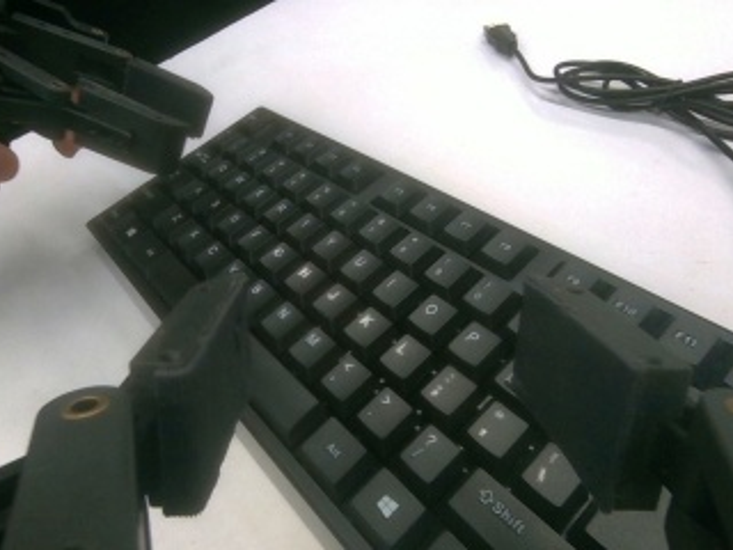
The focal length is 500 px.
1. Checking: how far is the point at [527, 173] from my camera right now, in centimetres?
Depth: 25.5 cm.
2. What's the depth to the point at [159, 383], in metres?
The depth is 0.065 m.
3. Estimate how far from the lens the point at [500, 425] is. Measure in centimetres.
I'd say 15.0 cm.
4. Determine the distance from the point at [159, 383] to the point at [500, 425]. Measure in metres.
It comes to 0.113 m.
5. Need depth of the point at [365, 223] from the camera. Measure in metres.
Looks like 0.223 m.
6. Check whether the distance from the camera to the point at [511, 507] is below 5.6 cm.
nope
